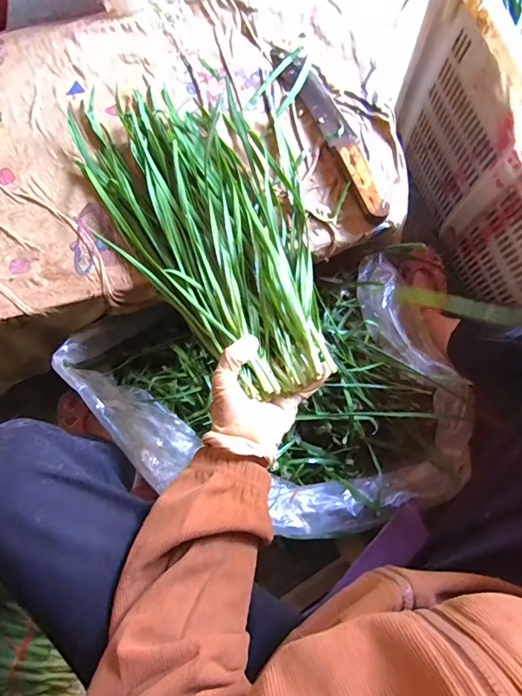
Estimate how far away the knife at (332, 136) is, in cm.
52.6
